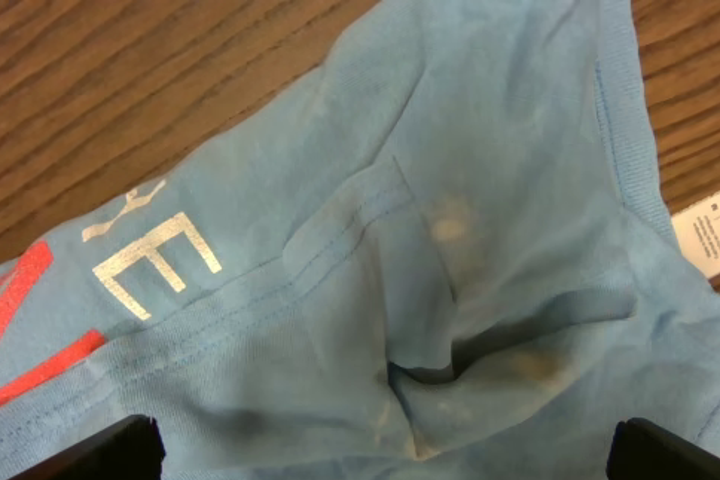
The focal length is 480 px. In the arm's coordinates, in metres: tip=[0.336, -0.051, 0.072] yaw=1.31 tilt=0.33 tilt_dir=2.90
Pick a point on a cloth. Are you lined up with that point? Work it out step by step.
Cloth: at (391, 297)
Where the gripper would land: (387, 354)
Offset right in the picture ≈ 0.001 m
Offset up in the picture ≈ 0.019 m
Picture right, in the arm's axes = (cos(yaw), sin(yaw)) = (cos(1.31), sin(1.31)) = (0.258, 0.966)
Picture up, in the arm's axes = (-sin(yaw), cos(yaw)) = (-0.966, 0.258)
Move = offset right × picture right + offset up × picture up = 0.001 × (0.258, 0.966) + 0.019 × (-0.966, 0.258) = (-0.018, 0.006) m
Target = tip + move = (0.336, -0.051) + (-0.018, 0.006) = (0.318, -0.045) m
Distance to move = √((-0.018)² + 0.006²) = 0.019 m
Lined up (within 0.02 m)? 0.019 < 0.02, so yes
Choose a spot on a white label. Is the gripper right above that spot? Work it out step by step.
White label: at (708, 225)
Where the gripper would land: (387, 354)
Offset right in the picture ≈ 0.113 m
Offset up in the picture ≈ 0.043 m
Picture right, in the arm's axes = (cos(yaw), sin(yaw)) = (cos(1.31), sin(1.31)) = (0.258, 0.966)
Picture up, in the arm's axes = (-sin(yaw), cos(yaw)) = (-0.966, 0.258)
Move = offset right × picture right + offset up × picture up = 0.113 × (0.258, 0.966) + 0.043 × (-0.966, 0.258) = (-0.012, 0.120) m
Target = tip + move = (0.336, -0.051) + (-0.012, 0.120) = (0.324, 0.069) m
Distance to move = √((-0.012)² + 0.120²) = 0.121 m
Lined up (within 0.02 m)? 0.121 ≥ 0.02, so no
